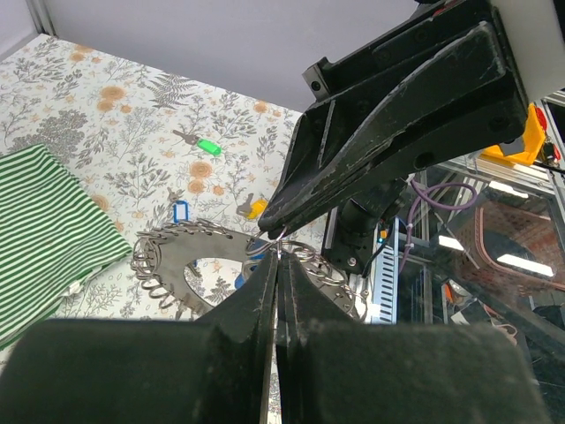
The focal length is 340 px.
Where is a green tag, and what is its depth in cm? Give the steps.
Pixel: (205, 145)
Edge pixels: (198, 140), (219, 153)
Span in the image = √((219 − 198)² + (153 − 140)²) = 25 px
Actual span ≈ 5.0 cm
Depth = focal length × actual span / span in the image = 340 × 5.0 / 25 = 68.0 cm
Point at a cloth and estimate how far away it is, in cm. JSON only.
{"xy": [59, 238], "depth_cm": 48.4}
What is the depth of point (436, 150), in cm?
15.6
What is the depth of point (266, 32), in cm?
69.7
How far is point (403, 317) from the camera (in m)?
0.53
